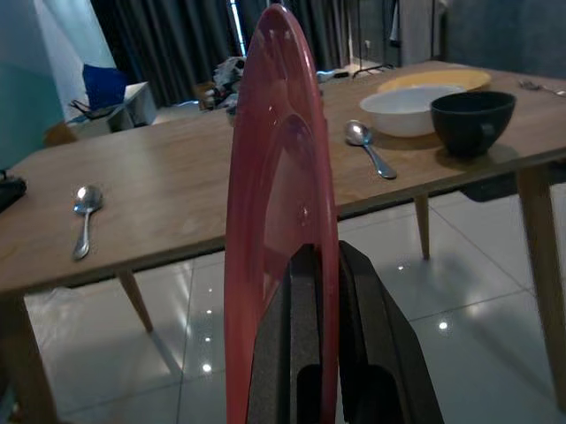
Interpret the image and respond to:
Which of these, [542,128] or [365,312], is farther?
[542,128]

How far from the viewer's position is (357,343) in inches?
2.67

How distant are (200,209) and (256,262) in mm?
270

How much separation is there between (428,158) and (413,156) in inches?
0.76

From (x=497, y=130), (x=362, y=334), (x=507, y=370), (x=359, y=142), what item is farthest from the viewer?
(x=507, y=370)

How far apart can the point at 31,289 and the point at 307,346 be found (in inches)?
16.30

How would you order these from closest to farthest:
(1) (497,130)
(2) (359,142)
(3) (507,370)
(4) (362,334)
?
1. (4) (362,334)
2. (1) (497,130)
3. (2) (359,142)
4. (3) (507,370)

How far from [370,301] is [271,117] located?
0.364 feet

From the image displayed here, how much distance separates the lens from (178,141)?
2.529 feet

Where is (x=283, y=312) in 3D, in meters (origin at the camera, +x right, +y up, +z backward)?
(0.000, -0.022, -0.075)

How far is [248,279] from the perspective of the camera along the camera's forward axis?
201 mm

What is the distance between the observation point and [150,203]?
1.619 feet

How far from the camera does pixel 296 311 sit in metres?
0.074

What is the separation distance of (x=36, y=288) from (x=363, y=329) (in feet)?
1.369

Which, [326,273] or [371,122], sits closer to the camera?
[326,273]

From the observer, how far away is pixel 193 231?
0.408 meters

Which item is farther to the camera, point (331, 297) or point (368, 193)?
point (368, 193)

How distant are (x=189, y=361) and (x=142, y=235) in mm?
841

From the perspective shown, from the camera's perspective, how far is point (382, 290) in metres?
0.080

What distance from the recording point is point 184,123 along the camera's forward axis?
88.2 centimetres

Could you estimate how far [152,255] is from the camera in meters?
0.386

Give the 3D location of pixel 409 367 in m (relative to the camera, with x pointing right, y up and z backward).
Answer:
(0.023, -0.029, -0.065)

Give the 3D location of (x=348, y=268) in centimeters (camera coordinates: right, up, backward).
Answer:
(1.6, -1.4, -8.3)
